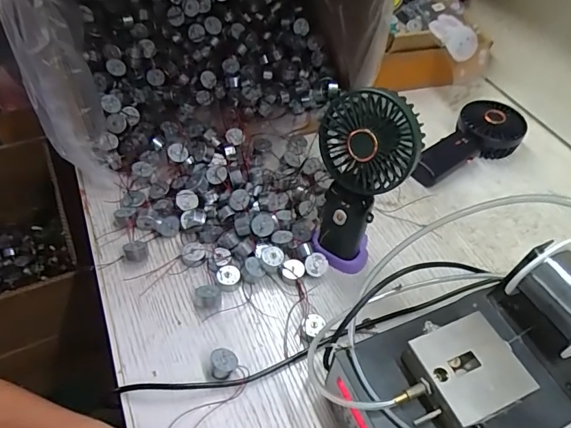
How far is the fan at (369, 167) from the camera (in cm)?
41.4
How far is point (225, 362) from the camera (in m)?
0.36
